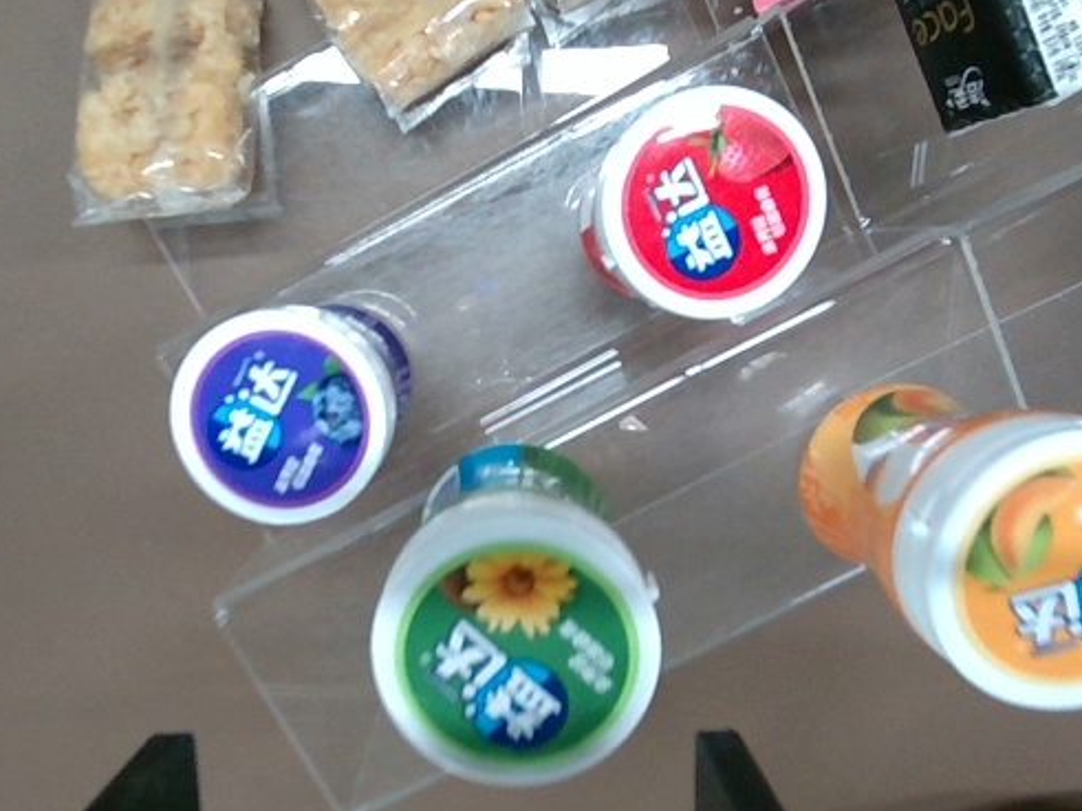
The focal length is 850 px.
How wide must the gripper open to fit around the green label at (x=521, y=657)? (Unit: centimeters) Number only. 4.4
Estimate the distance between the camera and the green label at (x=521, y=657). (Unit: centimeters) Number only. 15.8
